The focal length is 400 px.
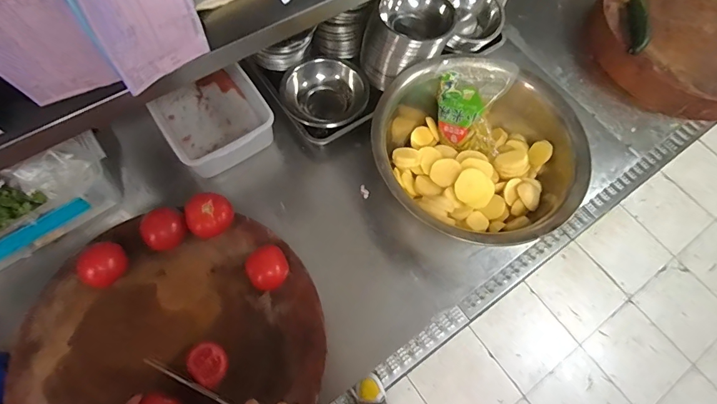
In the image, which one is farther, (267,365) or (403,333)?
(403,333)

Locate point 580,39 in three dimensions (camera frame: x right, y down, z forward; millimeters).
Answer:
(614, -448, 1102)

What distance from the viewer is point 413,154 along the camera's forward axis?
32.23 inches

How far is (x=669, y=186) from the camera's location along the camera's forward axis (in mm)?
1822

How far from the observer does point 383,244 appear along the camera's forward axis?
2.827 ft

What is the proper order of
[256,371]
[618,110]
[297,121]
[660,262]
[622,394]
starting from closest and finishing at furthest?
[256,371] → [297,121] → [618,110] → [622,394] → [660,262]

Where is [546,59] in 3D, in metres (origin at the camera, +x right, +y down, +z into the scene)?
(0.492, -0.374, 1.043)

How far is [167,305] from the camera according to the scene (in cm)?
69.1

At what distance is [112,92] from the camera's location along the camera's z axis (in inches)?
22.91

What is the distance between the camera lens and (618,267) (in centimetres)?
162.8

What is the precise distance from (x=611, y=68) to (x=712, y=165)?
1333 mm

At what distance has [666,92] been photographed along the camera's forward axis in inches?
37.98

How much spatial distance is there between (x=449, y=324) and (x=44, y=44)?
4.595 ft

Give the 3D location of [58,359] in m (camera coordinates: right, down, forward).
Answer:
(-0.483, 0.254, 0.640)

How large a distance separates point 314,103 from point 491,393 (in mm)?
1175

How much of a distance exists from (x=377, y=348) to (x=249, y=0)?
0.662 meters

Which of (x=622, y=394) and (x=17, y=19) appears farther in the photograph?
(x=622, y=394)

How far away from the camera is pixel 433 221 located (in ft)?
2.233

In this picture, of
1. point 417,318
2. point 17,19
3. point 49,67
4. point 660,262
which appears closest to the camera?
point 17,19

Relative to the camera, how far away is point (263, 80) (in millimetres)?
888

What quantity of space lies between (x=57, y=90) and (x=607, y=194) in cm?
193.1

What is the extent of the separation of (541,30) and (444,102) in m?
0.468

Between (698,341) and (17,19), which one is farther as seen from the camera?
(698,341)
